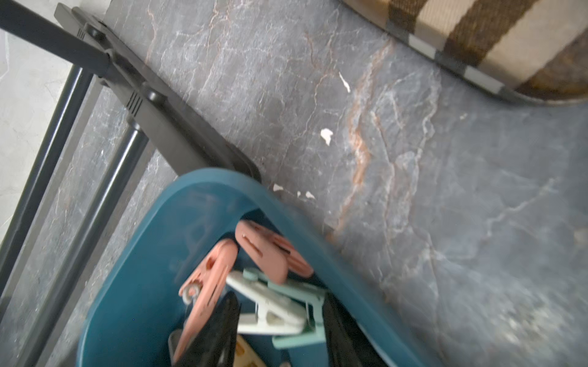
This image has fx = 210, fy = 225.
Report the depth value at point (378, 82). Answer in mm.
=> About 122 millimeters.
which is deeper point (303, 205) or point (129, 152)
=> Point (129, 152) is further away.
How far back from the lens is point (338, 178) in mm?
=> That's 125 millimeters.
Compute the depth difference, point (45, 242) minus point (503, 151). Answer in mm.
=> The gap is 213 millimeters.
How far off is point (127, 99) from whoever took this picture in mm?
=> Approximately 173 millimeters.
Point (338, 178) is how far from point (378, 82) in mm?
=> ~58 millimeters
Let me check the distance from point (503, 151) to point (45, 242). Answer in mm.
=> The distance is about 515 millimeters.
